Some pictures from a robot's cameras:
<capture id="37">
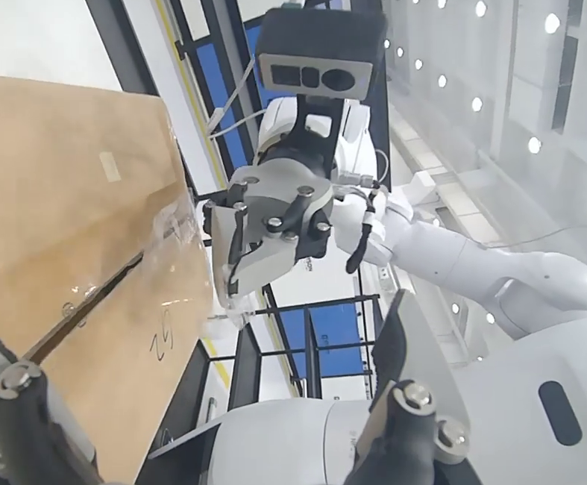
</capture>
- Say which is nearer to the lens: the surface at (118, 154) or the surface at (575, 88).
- The surface at (118, 154).
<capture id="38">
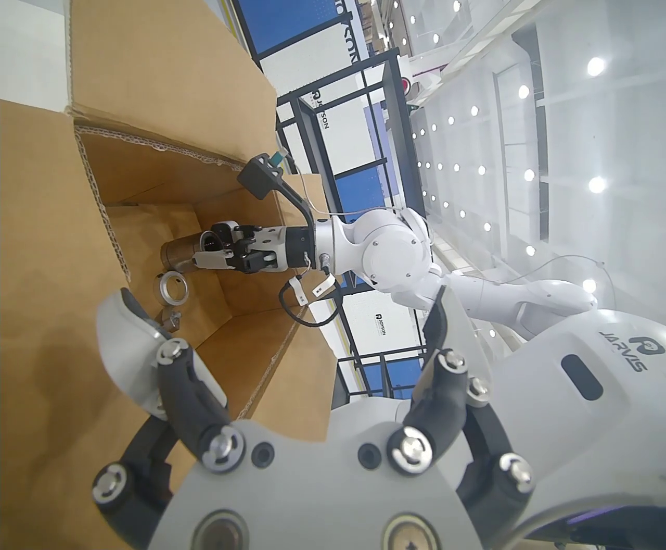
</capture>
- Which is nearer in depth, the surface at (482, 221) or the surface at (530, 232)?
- The surface at (530, 232).
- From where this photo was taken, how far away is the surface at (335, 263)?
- 0.31 m.
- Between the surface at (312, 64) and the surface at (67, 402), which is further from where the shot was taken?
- The surface at (312, 64).
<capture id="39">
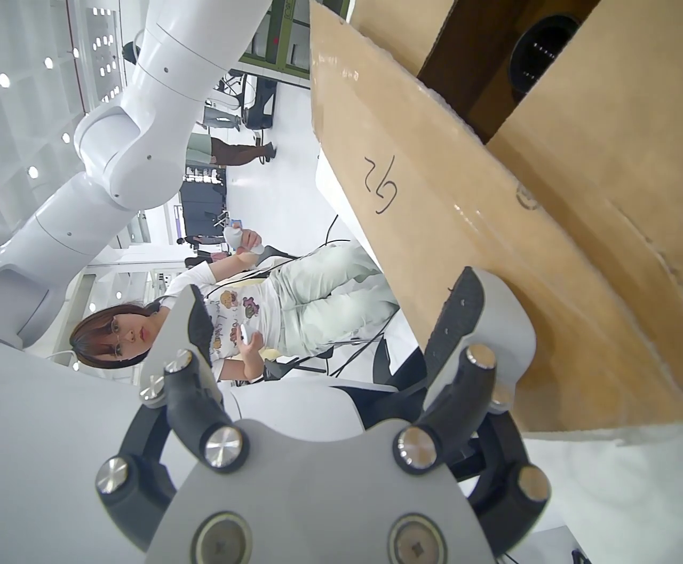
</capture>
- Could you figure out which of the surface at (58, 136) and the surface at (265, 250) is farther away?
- The surface at (58, 136).
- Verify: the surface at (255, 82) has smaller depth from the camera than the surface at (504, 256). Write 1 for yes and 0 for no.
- 0
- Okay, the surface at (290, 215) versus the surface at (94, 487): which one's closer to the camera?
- The surface at (94, 487).
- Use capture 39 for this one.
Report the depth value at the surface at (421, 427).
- 0.06 m.
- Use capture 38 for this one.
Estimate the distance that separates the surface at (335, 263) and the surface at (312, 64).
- 3.22 m.
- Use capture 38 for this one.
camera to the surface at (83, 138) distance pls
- 0.14 m.
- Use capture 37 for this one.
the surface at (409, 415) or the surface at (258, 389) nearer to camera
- The surface at (409, 415).
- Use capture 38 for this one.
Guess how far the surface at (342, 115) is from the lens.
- 2.66 m.
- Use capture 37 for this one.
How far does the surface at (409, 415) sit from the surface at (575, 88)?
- 5.27 m.
